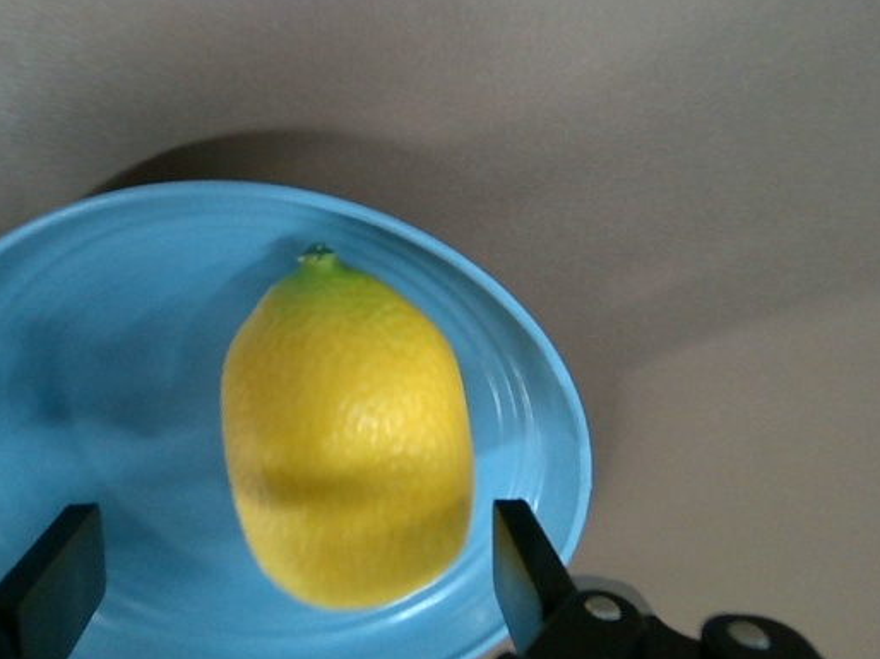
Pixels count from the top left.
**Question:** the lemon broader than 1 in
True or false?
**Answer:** true

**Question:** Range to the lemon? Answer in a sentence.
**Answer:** In this image, the depth of the lemon is roughly 5.6 in.

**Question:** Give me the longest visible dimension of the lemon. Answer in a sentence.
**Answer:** Physically, the lemon is about 3.4 in in length.

